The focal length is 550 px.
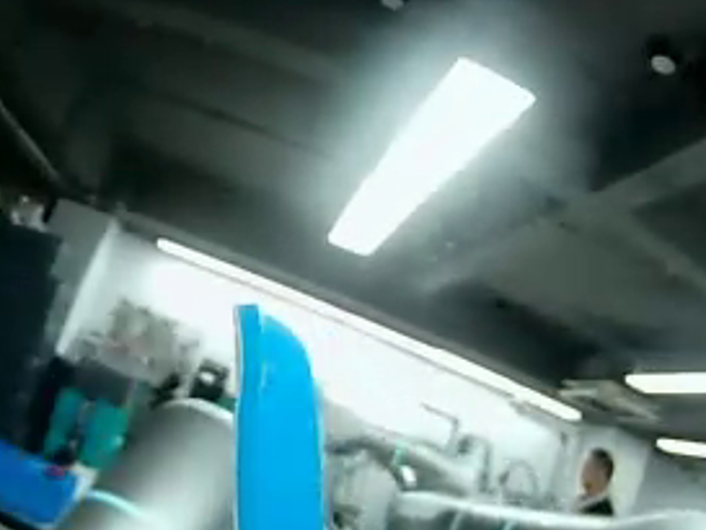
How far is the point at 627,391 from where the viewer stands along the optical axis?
16.650 ft

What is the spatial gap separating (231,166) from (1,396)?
130.14 inches

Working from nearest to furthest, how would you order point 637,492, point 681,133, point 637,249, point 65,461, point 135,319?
point 65,461
point 681,133
point 637,249
point 135,319
point 637,492

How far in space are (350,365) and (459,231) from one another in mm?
2192

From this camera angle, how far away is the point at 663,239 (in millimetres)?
2935

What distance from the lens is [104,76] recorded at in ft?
12.15

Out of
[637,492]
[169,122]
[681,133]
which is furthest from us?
[637,492]

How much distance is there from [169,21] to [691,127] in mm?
2823

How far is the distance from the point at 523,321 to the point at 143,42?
4148 mm

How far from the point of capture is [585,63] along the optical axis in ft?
7.45

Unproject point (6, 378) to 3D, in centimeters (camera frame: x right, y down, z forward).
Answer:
(-115.1, 34.8, 153.6)

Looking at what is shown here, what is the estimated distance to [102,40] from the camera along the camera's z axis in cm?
327.8

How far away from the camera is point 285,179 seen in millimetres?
4467

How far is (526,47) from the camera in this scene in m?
2.36

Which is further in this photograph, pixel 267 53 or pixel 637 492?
pixel 637 492

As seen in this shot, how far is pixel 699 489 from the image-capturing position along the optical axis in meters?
5.94

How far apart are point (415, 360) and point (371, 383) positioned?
56.4 cm

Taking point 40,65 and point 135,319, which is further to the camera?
point 135,319

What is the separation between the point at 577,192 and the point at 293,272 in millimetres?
3282

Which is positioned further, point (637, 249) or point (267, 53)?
point (637, 249)

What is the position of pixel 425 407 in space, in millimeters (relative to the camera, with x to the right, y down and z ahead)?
(787, 1484, 5647)

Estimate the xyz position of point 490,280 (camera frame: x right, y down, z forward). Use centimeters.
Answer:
(121.9, 11.4, 477.9)

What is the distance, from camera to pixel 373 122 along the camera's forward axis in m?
3.36
